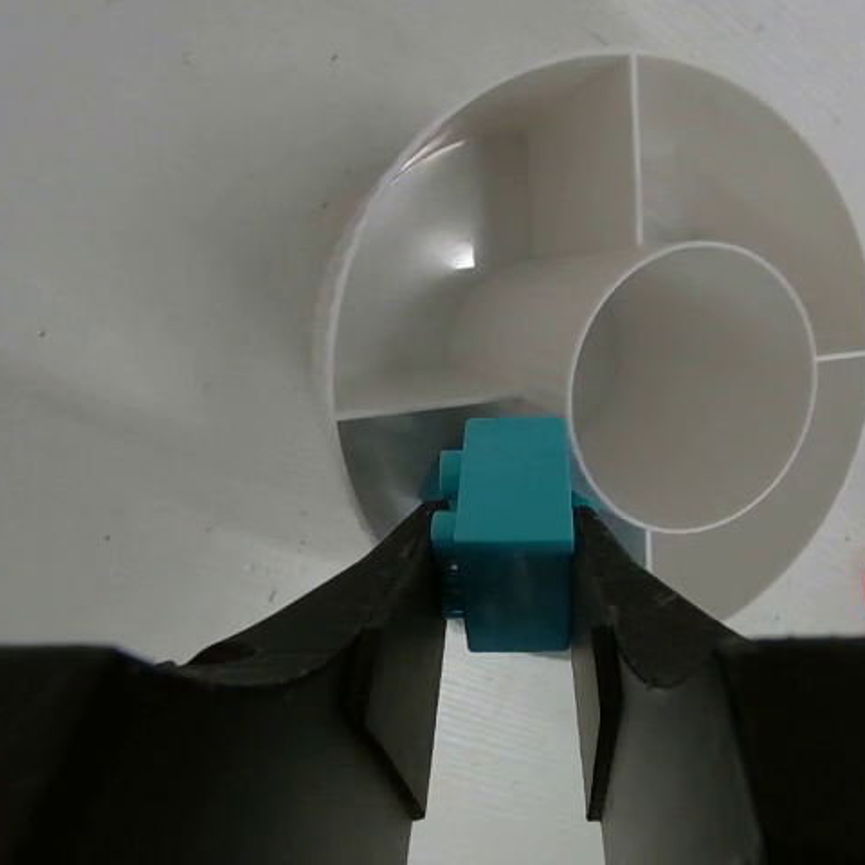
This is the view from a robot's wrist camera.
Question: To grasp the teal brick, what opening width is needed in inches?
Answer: 1.0 inches

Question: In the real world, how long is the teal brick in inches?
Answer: 1.7 inches

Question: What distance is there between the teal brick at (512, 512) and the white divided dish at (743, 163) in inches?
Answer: 4.7 inches

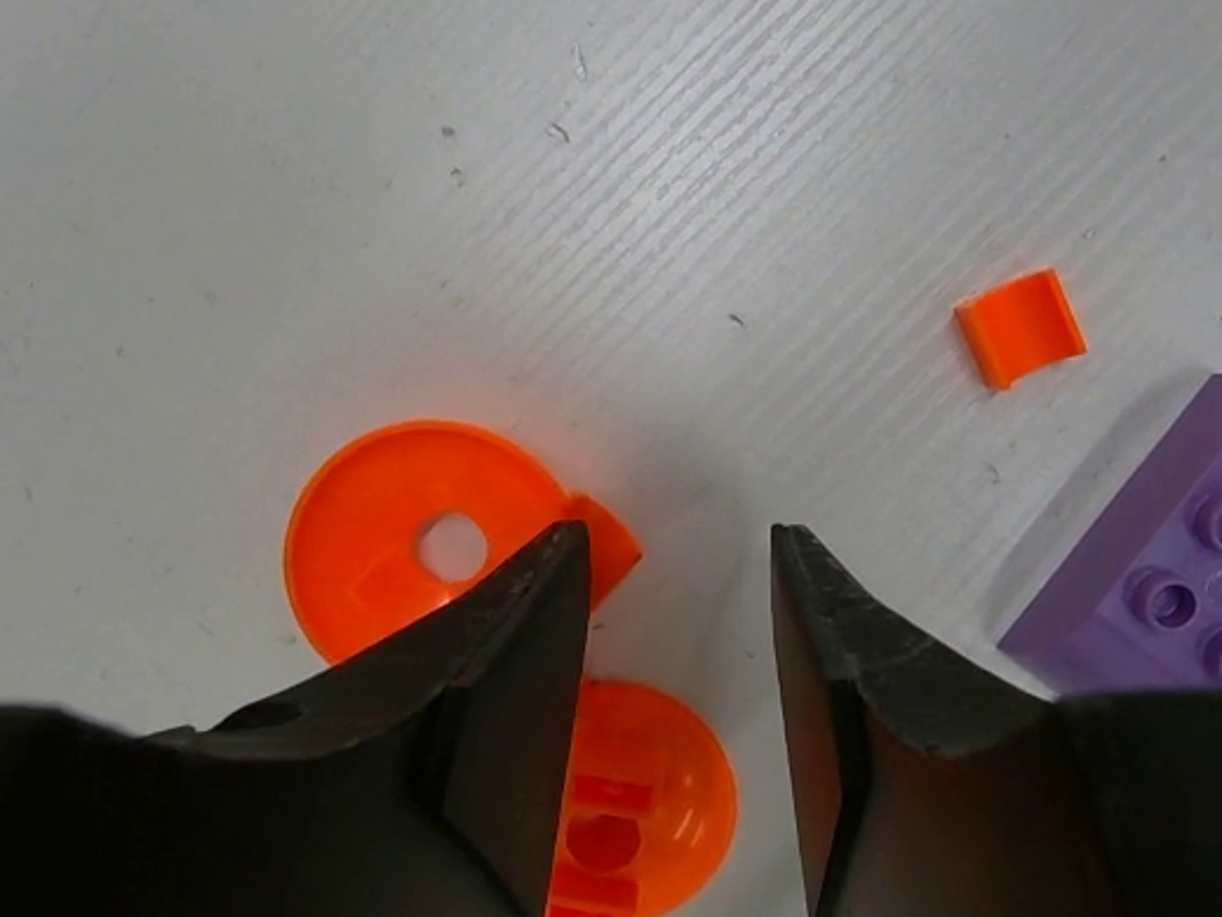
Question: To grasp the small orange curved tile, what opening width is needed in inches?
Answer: 0.7 inches

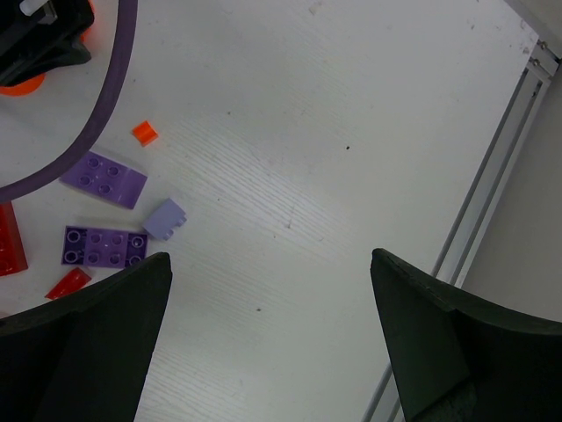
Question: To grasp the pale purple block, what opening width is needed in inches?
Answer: 0.9 inches

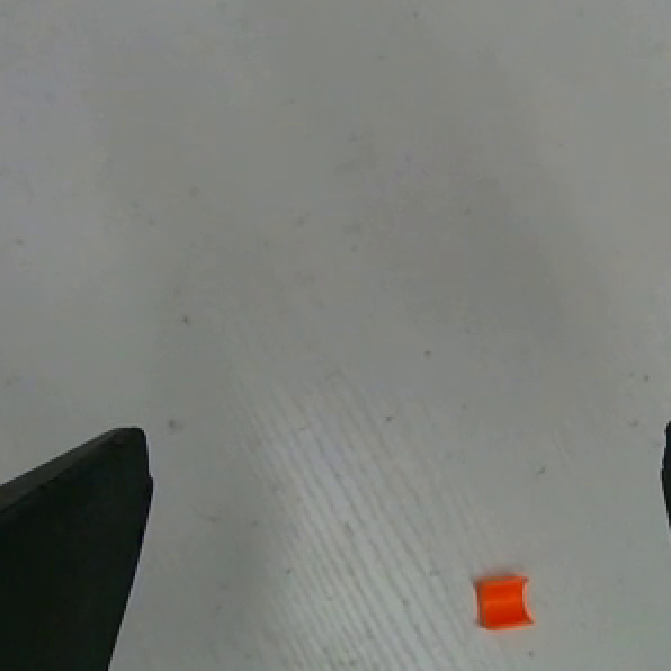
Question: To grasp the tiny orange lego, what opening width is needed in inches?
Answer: 0.7 inches

